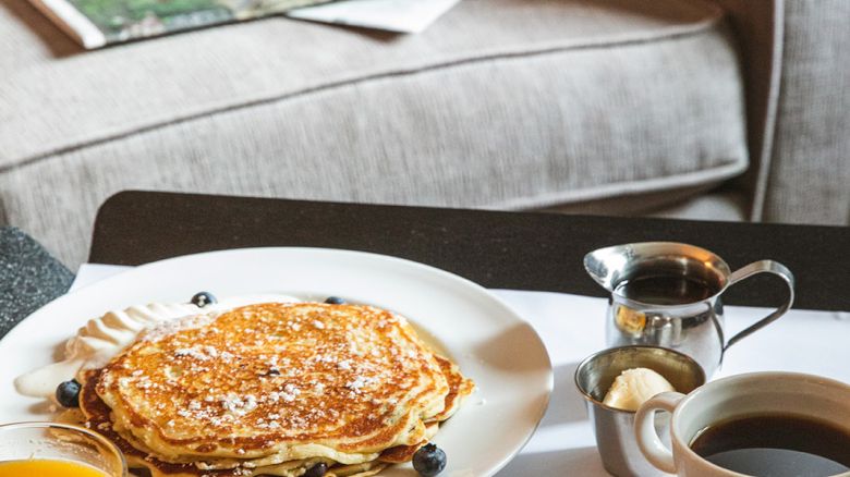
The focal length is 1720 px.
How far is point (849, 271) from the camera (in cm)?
100.1
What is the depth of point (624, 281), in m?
0.876
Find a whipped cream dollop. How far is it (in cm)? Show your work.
Pixel: (121, 335)
Edges: (14, 381), (298, 298)
Apparent size = √((298 - 14)² + (381 - 298)²) = 296 px
Real size ≈ 14.8 cm
Distance = focal length × real size / apparent size = 1720 × 14.8 / 296 = 86.0 cm
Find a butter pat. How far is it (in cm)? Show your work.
Pixel: (635, 389)
Edges: (603, 400), (665, 379)
Apparent size = √((665 - 603)² + (400 - 379)²) = 65 px
Real size ≈ 3.0 cm
Distance = focal length × real size / apparent size = 1720 × 3.0 / 65 = 79.4 cm
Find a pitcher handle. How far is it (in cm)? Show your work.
Pixel: (777, 312)
Edges: (725, 350), (775, 261)
Apparent size = √((775 - 725)² + (350 - 261)²) = 102 px
Real size ≈ 5.1 cm
Distance = focal length × real size / apparent size = 1720 × 5.1 / 102 = 86.0 cm
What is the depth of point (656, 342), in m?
0.852
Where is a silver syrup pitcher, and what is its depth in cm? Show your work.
Pixel: (674, 296)
Edges: (589, 272), (782, 314)
Apparent size = √((782 - 589)² + (314 - 272)²) = 198 px
Real size ≈ 10.0 cm
Distance = focal length × real size / apparent size = 1720 × 10.0 / 198 = 86.9 cm
